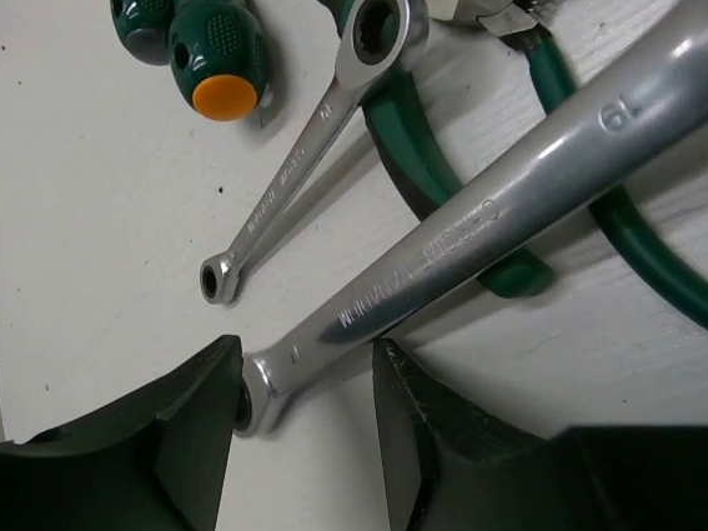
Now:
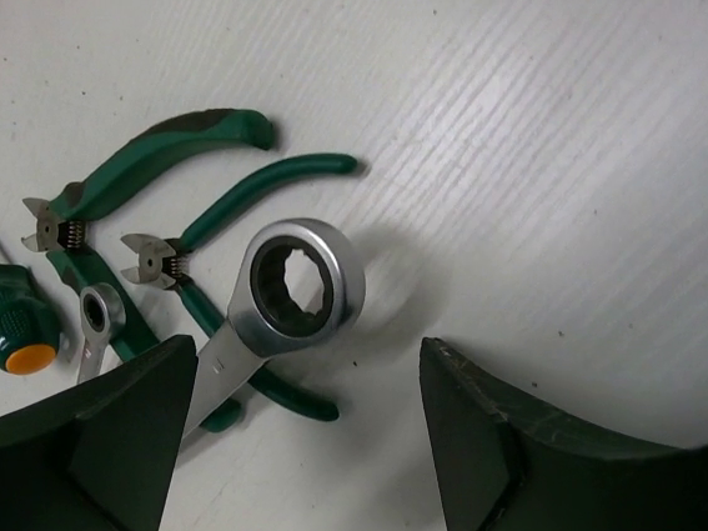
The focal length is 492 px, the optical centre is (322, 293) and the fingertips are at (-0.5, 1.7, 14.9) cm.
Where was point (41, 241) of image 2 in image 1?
out of view
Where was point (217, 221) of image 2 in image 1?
out of view
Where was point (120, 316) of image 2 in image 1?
[412, 52]
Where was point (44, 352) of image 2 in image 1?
[243, 95]
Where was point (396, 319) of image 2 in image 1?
out of view
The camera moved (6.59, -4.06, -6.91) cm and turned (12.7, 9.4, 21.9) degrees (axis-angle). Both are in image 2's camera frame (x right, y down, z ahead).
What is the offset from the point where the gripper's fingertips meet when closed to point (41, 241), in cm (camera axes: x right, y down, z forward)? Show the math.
Same point in image 1: out of view, so can't triangulate
Estimated depth: about 23.2 cm
Right of the camera: about -13.4 cm
Down from the camera: about -2.5 cm
From the fingertips = (right, down, depth) - fingertips = (-13.4, -2.5, 23.2) - (-0.5, 1.7, 14.9) = (-12.9, -4.2, 8.3) cm
Between the fingers? no
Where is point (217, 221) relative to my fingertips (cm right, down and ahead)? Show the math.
Same point in image 1: out of view, so can't triangulate
Estimated depth: about 18.3 cm
Right of the camera = (x - centre x) * depth / focal length = (217 - 322) * 18.3 / 492 = -3.9 cm
Down from the camera = (y - centre y) * depth / focal length = (221 - 293) * 18.3 / 492 = -2.7 cm
From the fingertips = (right, down, depth) - fingertips = (-3.9, -2.7, 18.3) - (-0.5, 1.7, 14.9) = (-3.4, -4.4, 3.4) cm
Between the fingers? no
